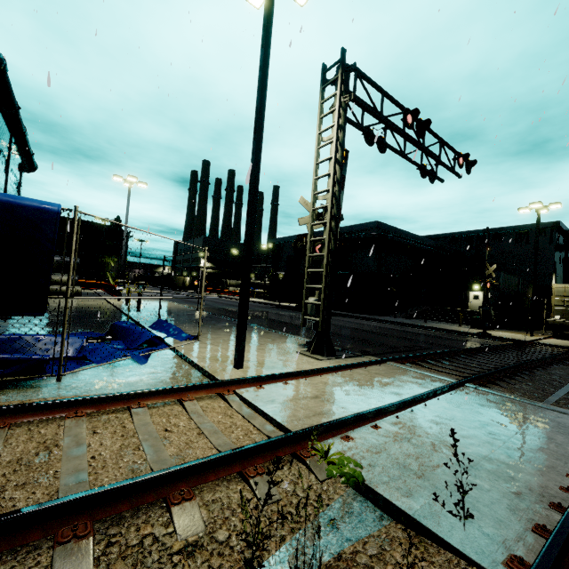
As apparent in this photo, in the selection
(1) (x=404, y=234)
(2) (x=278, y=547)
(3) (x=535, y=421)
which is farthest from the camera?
(1) (x=404, y=234)

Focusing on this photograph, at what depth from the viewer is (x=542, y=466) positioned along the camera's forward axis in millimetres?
3449

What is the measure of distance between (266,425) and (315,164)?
24.5 ft

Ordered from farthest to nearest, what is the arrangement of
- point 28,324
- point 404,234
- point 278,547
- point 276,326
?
point 404,234, point 276,326, point 28,324, point 278,547

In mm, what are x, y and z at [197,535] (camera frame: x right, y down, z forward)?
(-668, 1936, 2193)

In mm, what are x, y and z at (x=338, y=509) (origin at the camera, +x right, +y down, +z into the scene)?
(505, 2115, 2670)

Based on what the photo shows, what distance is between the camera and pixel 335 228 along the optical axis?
28.0 feet

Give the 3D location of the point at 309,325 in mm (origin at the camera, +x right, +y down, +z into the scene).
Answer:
(1675, 2734, 18812)

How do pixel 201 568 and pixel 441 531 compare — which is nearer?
pixel 201 568

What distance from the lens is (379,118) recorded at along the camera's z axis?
9.28 meters

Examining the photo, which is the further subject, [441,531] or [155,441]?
[155,441]

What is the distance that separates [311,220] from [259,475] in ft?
23.4

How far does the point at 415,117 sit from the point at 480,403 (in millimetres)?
9047

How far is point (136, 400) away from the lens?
13.9 ft

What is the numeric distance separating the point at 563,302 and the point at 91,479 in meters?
29.6

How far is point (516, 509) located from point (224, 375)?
15.6 feet

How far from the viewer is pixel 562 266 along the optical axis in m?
48.5

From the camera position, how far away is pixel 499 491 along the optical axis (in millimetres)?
2910

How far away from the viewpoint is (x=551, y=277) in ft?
140

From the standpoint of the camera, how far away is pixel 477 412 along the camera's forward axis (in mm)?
5020

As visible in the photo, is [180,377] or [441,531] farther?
[180,377]

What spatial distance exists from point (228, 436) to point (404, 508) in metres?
2.16

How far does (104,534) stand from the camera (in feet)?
6.84
